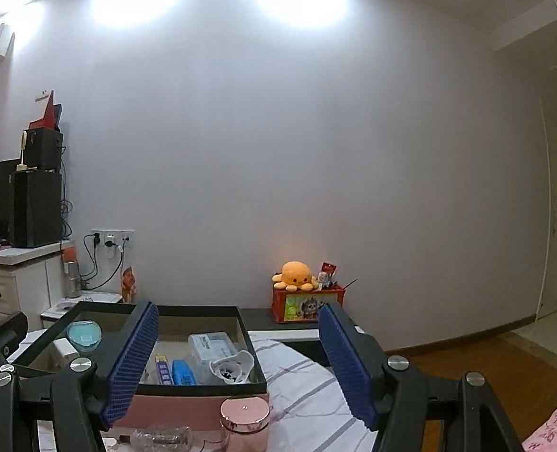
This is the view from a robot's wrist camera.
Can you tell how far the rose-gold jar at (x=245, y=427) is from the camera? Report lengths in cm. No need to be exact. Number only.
20
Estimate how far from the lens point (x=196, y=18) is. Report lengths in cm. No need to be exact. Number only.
136
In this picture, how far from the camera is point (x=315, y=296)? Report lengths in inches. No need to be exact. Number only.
53
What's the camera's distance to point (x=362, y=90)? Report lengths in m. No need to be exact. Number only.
1.55
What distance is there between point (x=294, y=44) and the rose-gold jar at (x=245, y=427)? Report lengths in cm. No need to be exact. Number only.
175
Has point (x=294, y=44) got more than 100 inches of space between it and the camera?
no
